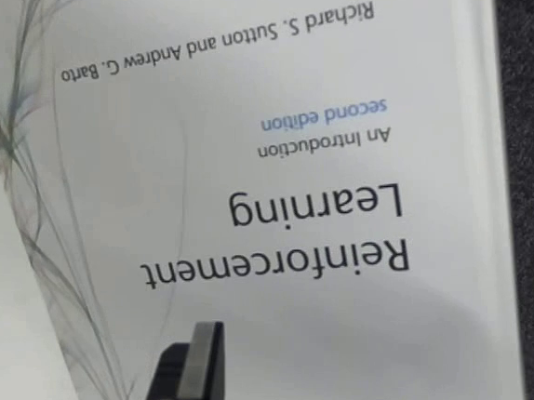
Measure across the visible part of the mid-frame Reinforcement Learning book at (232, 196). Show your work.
True size ≈ 18.0 cm
Edge pixels: (12, 209), (504, 181)
Size in the image = √((504 − 12)² + (209 − 181)²) = 493 px
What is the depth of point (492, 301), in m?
0.208
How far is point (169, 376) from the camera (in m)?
0.129
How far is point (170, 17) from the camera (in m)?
0.202
